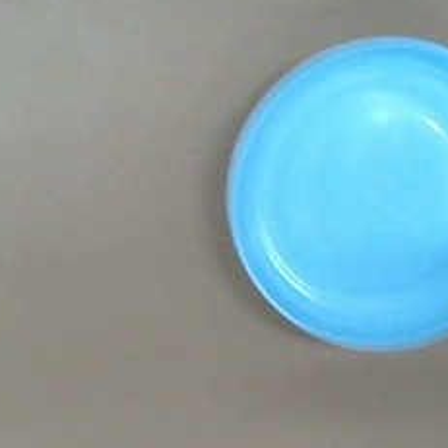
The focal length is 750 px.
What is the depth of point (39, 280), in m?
0.541
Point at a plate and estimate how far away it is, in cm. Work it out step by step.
Location: (386, 192)
Edges: (384, 37), (384, 350)
Span in pixels = 350 − 37 = 313 px
Real span ≈ 20.1 cm
Depth = focal length × real span / span in pixels = 750 × 20.1 / 313 = 48.2 cm
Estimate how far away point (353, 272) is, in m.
0.507
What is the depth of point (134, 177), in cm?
51.7
